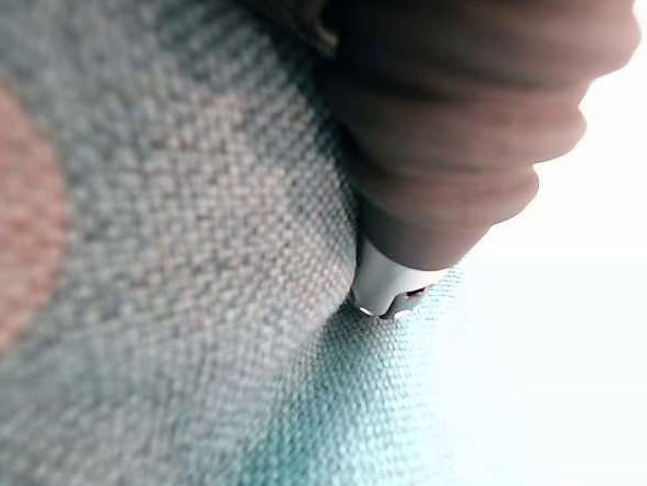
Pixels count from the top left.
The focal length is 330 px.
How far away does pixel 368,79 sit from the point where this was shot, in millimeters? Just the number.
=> 68
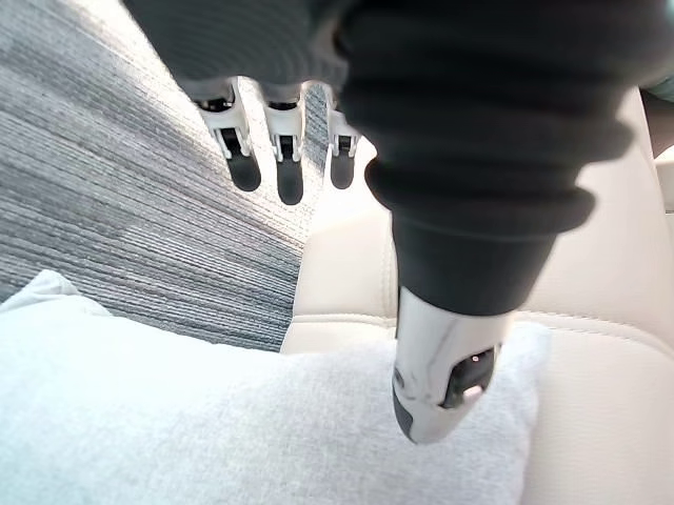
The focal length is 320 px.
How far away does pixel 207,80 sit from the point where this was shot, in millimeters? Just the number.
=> 76
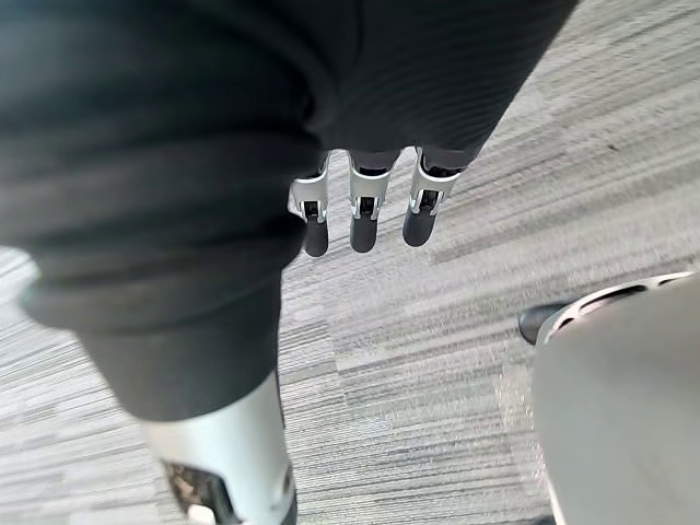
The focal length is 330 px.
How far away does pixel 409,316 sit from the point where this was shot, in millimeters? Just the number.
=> 562
